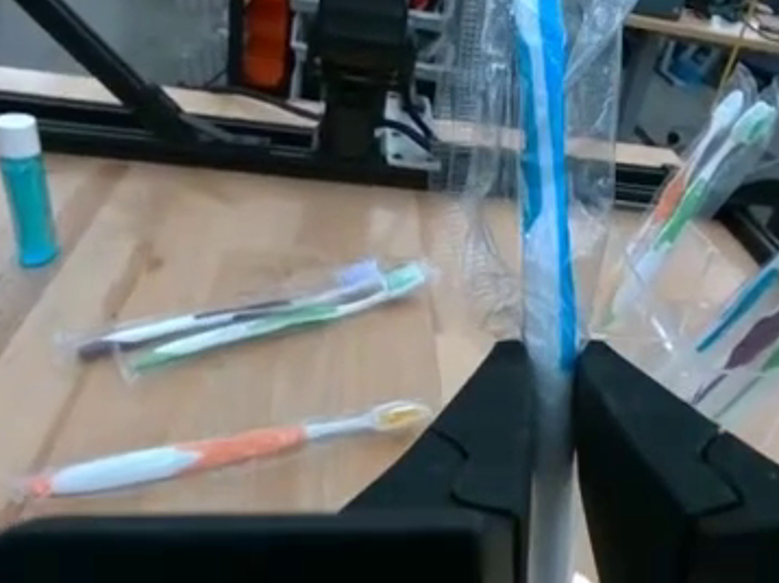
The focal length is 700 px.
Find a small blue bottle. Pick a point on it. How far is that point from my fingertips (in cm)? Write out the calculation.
Where the fingertips would meet: at (547, 369), depth ≈ 10.9 cm
Small blue bottle: at (14, 127), depth ≈ 39.8 cm
Ahead = object depth - fingertip depth = 39.8 - 10.9 = 28.9 cm
Right of the fingertips ≈ -27.7 cm
Down from the fingertips ≈ -8.8 cm
Distance = sqrt(ahead^2 + right^2 + down^2) = sqrt(28.9^2 + (-27.7)^2 + (-8.8)^2) = 41.0 cm
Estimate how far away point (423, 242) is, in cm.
54.7
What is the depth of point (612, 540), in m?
0.080
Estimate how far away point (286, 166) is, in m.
0.597
